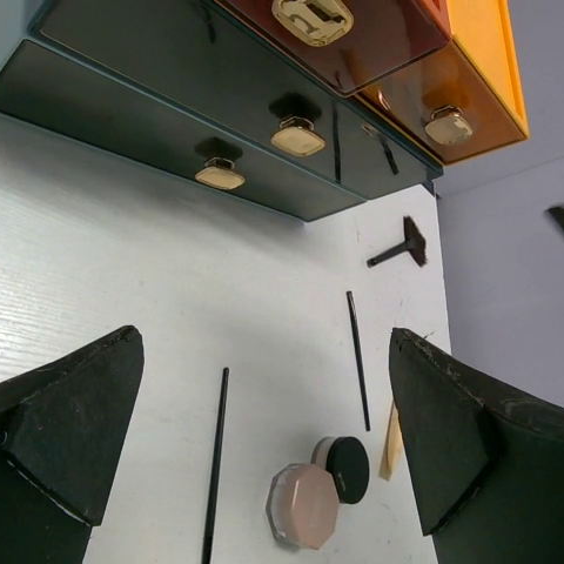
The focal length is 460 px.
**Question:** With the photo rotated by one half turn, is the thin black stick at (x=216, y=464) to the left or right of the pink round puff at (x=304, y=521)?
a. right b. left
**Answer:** a. right

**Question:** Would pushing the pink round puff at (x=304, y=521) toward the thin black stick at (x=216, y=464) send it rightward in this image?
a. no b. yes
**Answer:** a. no

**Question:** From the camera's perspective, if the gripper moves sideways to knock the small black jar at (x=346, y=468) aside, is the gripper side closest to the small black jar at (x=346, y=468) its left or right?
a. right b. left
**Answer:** a. right

